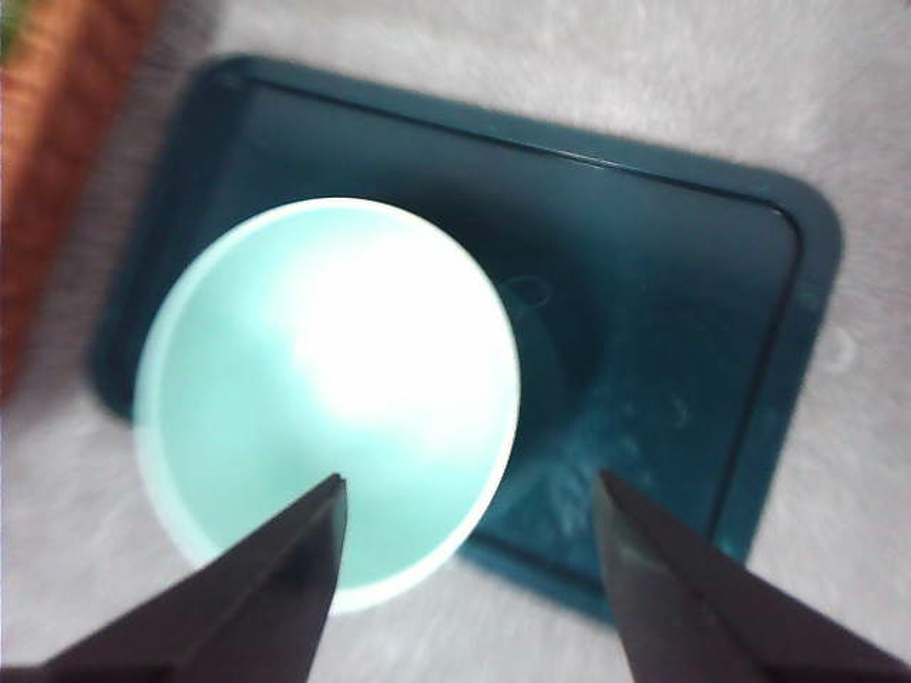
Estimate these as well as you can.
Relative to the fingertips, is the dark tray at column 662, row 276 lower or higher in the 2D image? higher
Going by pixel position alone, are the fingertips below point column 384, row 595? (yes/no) no
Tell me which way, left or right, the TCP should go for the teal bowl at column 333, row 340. left
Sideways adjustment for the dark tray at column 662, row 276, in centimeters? right 6.9 centimeters
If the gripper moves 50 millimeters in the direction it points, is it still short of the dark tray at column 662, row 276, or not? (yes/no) yes
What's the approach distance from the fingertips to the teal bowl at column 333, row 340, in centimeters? 12.9 centimeters
